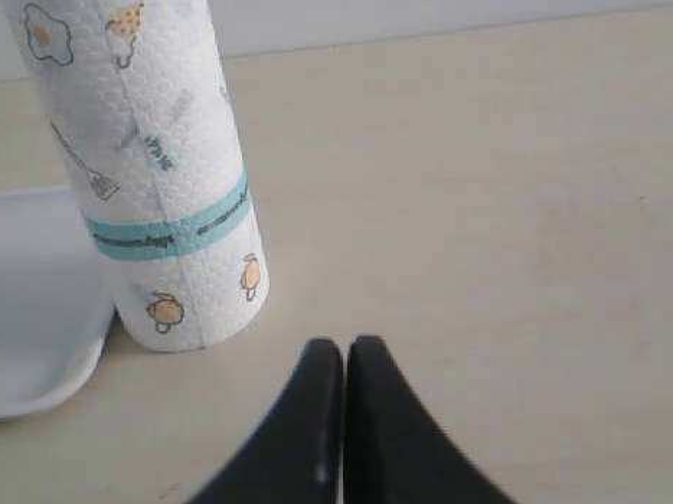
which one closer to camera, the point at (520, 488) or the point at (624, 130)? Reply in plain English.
the point at (520, 488)
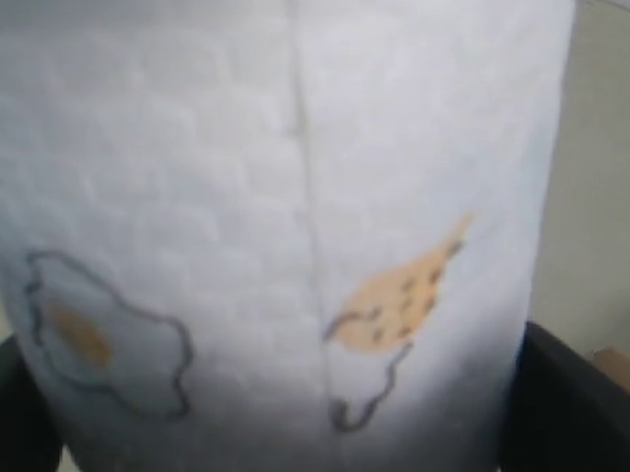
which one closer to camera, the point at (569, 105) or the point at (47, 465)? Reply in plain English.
the point at (47, 465)
